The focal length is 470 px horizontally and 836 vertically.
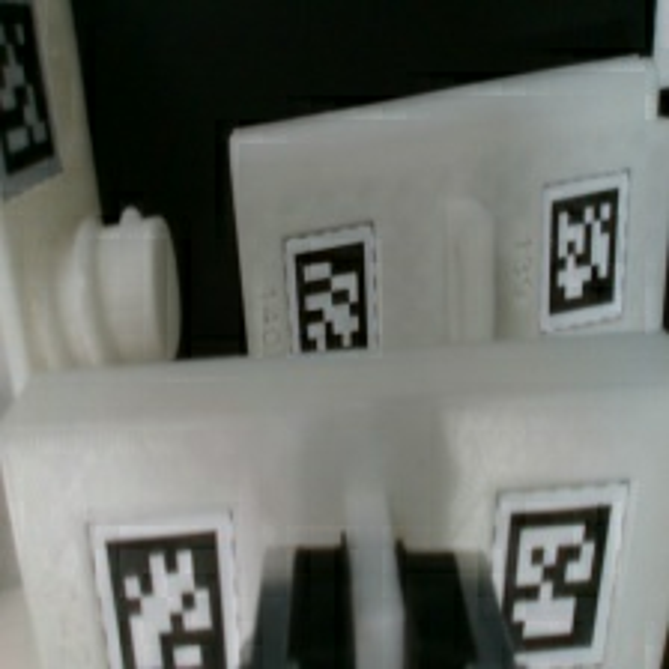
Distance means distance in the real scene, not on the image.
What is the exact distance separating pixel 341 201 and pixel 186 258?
49mm

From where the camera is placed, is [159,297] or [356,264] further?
[356,264]

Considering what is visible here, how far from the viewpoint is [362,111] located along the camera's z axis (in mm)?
130

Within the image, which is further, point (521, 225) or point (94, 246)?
point (521, 225)

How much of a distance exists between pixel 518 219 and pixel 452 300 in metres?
0.02

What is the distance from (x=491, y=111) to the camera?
13.1cm

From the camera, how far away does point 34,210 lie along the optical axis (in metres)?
0.11

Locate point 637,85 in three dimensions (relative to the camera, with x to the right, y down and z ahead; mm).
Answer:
(84, -39, 133)

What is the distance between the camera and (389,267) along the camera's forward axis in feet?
0.45

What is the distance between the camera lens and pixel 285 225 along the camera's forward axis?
132 mm

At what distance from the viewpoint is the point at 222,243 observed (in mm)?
143

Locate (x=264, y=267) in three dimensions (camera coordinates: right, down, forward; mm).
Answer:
(-21, -10, 133)

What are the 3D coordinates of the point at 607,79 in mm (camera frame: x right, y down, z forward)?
(75, -39, 132)

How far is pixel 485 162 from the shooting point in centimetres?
13.3

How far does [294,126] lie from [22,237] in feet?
0.21

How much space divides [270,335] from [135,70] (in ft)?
0.18

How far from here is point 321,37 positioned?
135 millimetres

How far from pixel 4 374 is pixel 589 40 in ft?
0.52

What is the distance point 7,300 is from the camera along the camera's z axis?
0.10m

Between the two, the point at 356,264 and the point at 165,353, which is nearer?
the point at 165,353
